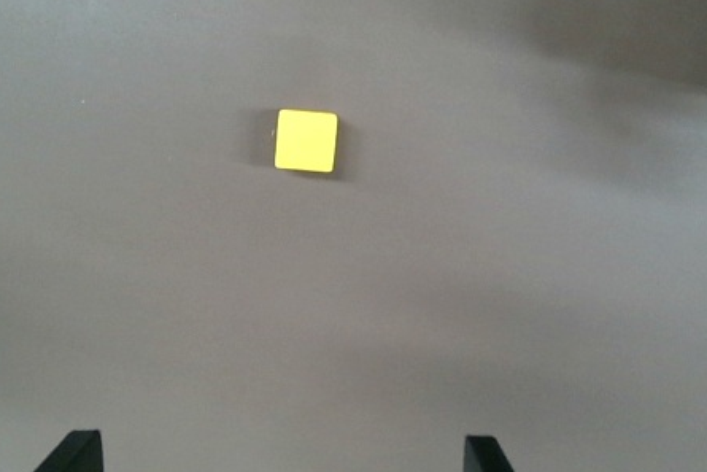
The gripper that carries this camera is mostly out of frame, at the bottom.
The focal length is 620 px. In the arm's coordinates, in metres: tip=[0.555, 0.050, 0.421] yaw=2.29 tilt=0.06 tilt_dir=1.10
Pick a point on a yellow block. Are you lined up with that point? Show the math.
Yellow block: at (305, 132)
Spot straight below the gripper: (303, 213)
Offset right in the image ≈ 0.004 m
Offset up in the image ≈ 0.076 m
Image right, in the arm's axes = (cos(yaw), sin(yaw)) = (cos(2.29), sin(2.29)) = (-0.659, 0.752)
Image up, in the arm's axes = (-sin(yaw), cos(yaw)) = (-0.752, -0.659)
Move = offset right * image right + offset up * image up = 0.004 * (-0.659, 0.752) + 0.076 * (-0.752, -0.659) = (-0.060, -0.047) m
New position = tip + move = (0.555, 0.050) + (-0.060, -0.047) = (0.495, 0.003) m
Distance to move = sqrt((-0.060)^2 + (-0.047)^2) = 0.076 m
Lined up (within 0.02 m)? 0.076 >= 0.02, so no
